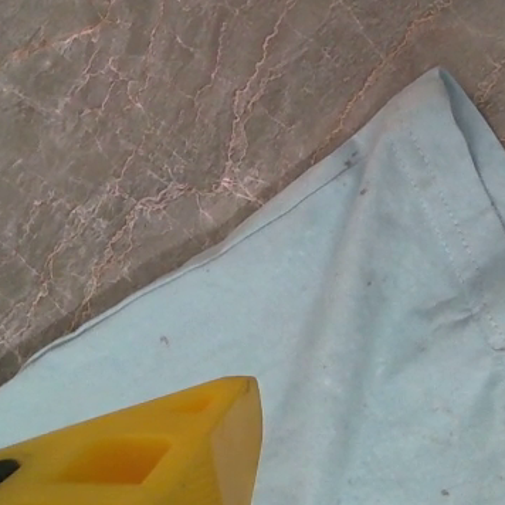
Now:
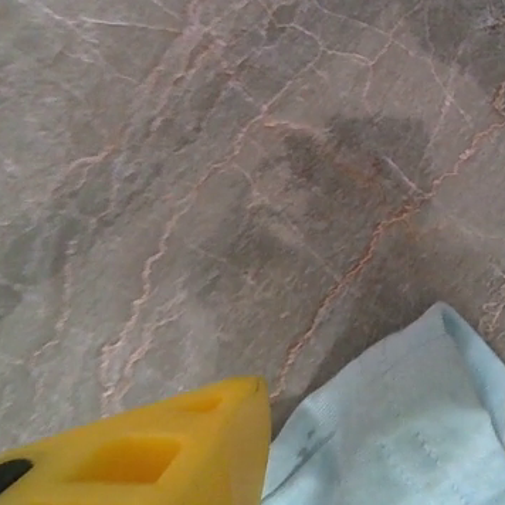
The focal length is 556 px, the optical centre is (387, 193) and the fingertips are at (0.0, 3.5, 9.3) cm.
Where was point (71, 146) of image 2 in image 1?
out of view
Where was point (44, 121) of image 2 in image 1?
out of view
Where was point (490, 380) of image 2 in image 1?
[477, 135]
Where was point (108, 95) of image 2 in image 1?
out of view
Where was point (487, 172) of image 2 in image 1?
out of view
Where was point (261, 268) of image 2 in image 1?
[334, 47]
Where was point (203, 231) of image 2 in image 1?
[301, 21]
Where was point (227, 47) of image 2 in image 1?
out of view
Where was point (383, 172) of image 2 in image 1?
out of view
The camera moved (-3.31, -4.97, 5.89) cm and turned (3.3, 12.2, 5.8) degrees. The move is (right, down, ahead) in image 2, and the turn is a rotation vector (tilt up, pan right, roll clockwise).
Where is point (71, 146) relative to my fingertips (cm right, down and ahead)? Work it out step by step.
Same point in image 1: out of view, so can't triangulate
Depth ≈ 11.4 cm
Right of the camera = (x - centre x) × depth / focal length = (71 - 387) × 11.4 / 556 = -6.5 cm
Down from the camera = (y - centre y) × depth / focal length = (146 - 193) × 11.4 / 556 = -1.0 cm
From the fingertips = (right, down, depth) - fingertips = (-6.5, -1.0, 11.4) - (0.0, 3.5, 9.3) = (-6.5, -4.5, 2.1) cm
Between the fingers? no
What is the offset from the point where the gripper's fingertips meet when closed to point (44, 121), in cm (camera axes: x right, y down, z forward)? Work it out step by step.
Same point in image 1: out of view, so can't triangulate
Depth ≈ 11.4 cm
Right of the camera = (x - centre x) × depth / focal length = (44 - 387) × 11.4 / 556 = -7.0 cm
Down from the camera = (y - centre y) × depth / focal length = (121 - 193) × 11.4 / 556 = -1.5 cm
From the fingertips = (right, down, depth) - fingertips = (-7.0, -1.5, 11.4) - (0.0, 3.5, 9.3) = (-7.0, -5.0, 2.1) cm
Between the fingers? no
